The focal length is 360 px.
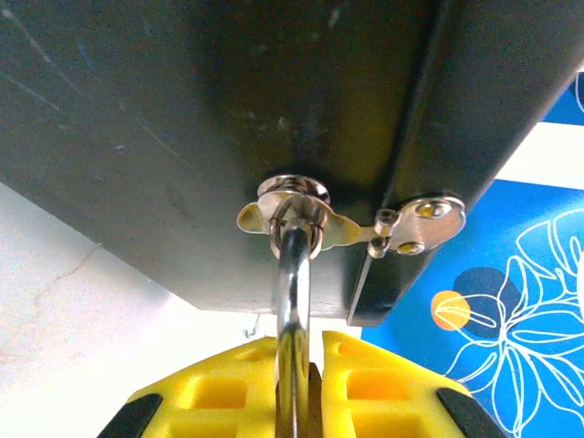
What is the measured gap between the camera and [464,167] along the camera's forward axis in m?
0.06

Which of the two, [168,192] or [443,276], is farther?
[443,276]

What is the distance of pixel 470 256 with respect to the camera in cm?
58.0

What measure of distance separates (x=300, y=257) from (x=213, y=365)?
0.03 m

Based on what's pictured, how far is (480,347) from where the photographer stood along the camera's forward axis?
549 mm

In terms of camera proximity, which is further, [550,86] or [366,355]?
[366,355]

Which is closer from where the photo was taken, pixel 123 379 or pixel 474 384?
pixel 123 379

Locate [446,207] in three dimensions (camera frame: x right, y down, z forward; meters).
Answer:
(0.029, -0.002, 0.068)

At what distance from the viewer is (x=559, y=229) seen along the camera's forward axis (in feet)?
1.88

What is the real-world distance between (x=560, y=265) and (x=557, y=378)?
6.68 inches

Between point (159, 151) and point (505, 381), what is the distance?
2.091 feet

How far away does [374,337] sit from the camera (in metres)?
0.57

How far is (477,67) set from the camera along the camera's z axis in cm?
4.6

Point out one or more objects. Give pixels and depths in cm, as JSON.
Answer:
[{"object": "dark painted box", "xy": [182, 100], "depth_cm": 5.7}, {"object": "hasp", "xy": [401, 222], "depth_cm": 7.3}, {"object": "silver shackle", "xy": [292, 274], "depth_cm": 6.8}]

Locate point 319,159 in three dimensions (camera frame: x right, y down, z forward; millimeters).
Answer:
(5, -11, 64)

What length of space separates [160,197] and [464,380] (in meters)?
0.60

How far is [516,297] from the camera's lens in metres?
0.56

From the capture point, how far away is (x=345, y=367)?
7.2cm
